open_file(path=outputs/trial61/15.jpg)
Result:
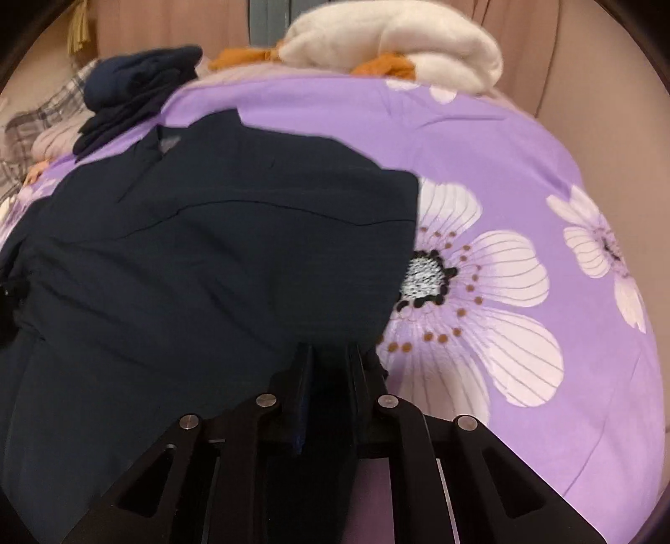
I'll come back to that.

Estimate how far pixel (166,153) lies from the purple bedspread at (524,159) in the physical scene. ~51 cm
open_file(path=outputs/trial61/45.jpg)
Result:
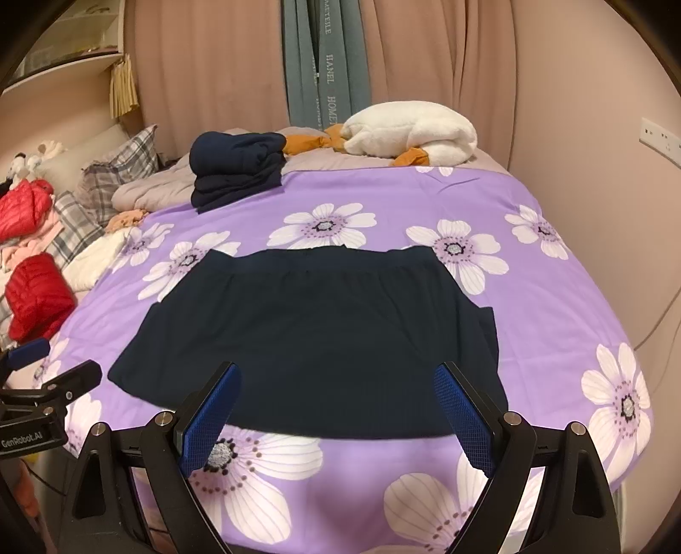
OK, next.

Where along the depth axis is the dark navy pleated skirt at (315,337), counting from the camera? 34 cm from the camera.
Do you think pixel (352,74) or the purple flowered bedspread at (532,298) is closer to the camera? The purple flowered bedspread at (532,298) is closest.
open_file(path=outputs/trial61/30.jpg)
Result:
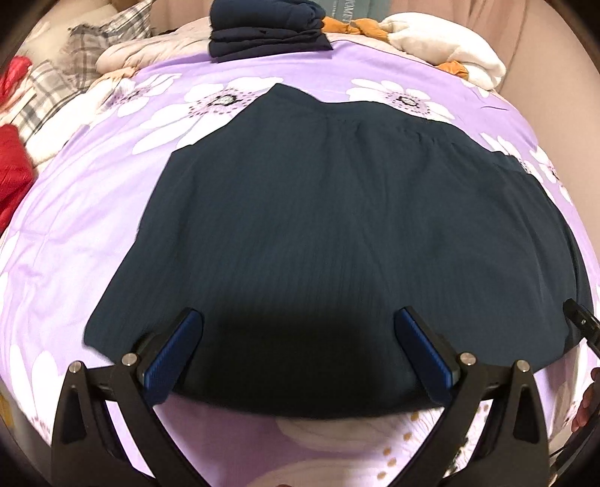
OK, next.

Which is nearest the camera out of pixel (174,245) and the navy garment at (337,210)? Going with pixel (174,245).
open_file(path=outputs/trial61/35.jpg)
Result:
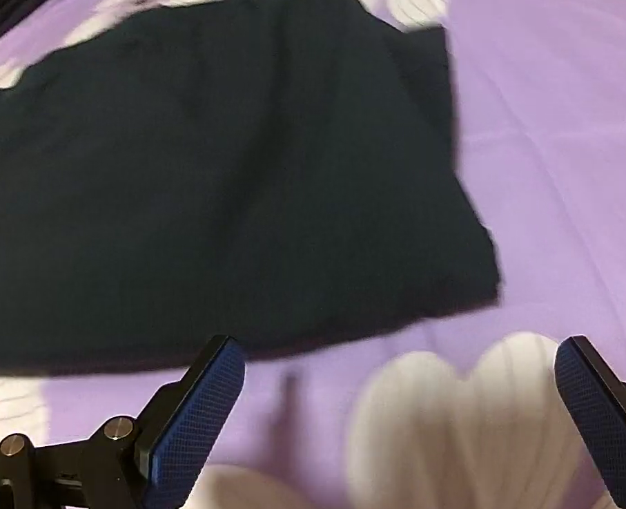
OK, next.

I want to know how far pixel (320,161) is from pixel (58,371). 16 cm or so.
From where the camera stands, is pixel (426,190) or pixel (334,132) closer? Pixel (426,190).
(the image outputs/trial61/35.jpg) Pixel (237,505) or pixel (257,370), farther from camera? That's pixel (257,370).
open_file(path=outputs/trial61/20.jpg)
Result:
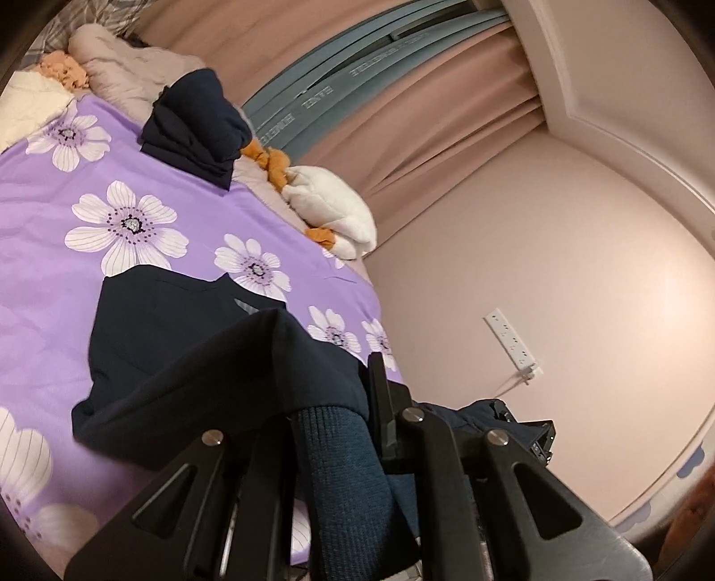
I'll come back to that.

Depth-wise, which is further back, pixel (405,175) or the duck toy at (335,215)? I'd go with pixel (405,175).
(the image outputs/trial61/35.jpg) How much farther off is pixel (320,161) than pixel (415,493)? That's about 4 cm.
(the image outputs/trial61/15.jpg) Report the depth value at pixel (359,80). It's roughly 33 cm from the lens.
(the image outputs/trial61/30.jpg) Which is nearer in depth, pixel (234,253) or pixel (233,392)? Pixel (233,392), it seems.
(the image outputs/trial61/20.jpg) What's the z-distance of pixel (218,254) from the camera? 54 cm, roughly.
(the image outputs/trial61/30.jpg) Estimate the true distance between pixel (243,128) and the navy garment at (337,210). Close to 12 cm.
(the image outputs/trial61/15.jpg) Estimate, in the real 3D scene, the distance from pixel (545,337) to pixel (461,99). That's roughly 41 cm.
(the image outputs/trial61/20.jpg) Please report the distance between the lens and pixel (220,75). It's 91 cm away.
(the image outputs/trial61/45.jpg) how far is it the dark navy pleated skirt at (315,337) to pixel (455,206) About 54 cm apart.
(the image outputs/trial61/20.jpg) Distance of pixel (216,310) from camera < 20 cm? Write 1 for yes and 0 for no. 0
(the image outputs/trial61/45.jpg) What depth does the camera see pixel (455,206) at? Approximately 64 cm.
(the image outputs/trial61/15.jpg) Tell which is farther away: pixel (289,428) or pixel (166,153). Probably pixel (166,153).
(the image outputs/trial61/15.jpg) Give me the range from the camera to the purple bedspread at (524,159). 28 cm, roughly.
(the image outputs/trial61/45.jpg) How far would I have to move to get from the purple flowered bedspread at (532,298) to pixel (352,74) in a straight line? The distance is about 135 cm.
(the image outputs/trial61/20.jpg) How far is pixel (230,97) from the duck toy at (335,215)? Approximately 89 cm.
